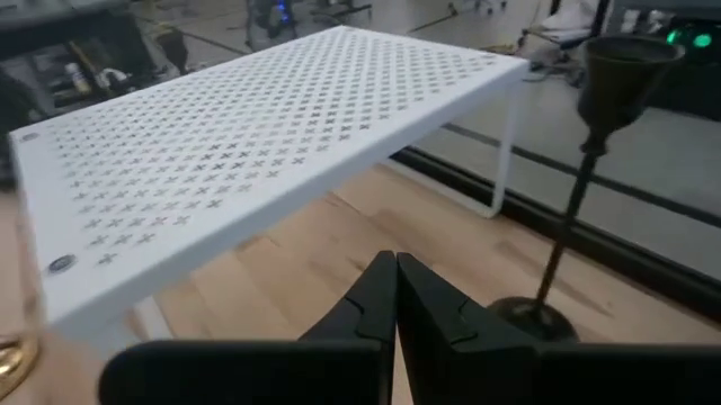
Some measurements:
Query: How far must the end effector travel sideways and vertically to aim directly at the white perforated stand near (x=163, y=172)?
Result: 0.120 meters to the left and 0.001 meters up.
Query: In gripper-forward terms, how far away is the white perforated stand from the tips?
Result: 0.100 meters.
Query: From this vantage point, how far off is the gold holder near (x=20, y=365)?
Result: 0.292 meters.
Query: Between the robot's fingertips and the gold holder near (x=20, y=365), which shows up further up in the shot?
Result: The robot's fingertips.
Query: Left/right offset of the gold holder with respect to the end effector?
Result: 0.283 meters to the left.
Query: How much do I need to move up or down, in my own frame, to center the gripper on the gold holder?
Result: 0.167 meters down.
